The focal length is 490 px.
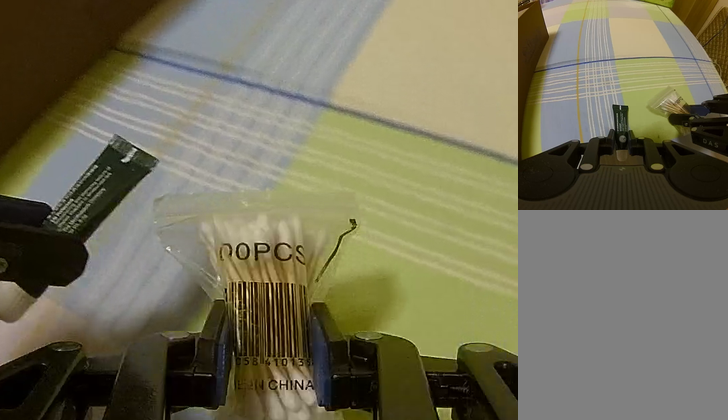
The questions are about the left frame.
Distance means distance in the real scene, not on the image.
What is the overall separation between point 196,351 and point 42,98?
26.4 cm

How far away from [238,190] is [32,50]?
159 millimetres

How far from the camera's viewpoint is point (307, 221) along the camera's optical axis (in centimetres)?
14.1

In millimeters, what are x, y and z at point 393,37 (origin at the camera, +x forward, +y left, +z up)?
(294, -85, 108)

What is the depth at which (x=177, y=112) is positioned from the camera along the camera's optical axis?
0.290m

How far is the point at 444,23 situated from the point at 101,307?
0.267 m

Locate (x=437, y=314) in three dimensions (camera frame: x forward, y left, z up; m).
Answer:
(0.205, -0.077, -0.046)

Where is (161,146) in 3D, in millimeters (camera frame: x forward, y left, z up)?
(279, 55, 36)

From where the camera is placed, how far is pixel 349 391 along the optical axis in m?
0.092

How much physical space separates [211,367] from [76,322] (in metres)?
0.162

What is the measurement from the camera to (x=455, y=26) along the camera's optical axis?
0.292 metres

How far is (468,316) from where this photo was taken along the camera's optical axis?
0.202 metres

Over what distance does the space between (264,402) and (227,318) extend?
0.082 feet

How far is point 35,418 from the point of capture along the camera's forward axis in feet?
0.209

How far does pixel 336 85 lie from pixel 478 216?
11.2cm

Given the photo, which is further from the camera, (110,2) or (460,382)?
(110,2)

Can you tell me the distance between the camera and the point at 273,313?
0.128m

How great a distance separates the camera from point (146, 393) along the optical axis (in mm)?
74

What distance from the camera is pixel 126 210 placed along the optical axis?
25.9 cm

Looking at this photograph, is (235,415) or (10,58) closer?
(235,415)

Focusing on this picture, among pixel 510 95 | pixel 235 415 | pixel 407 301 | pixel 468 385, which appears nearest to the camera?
pixel 468 385

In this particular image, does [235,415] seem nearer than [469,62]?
Yes

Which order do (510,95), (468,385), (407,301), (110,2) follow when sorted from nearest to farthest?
1. (468,385)
2. (407,301)
3. (510,95)
4. (110,2)
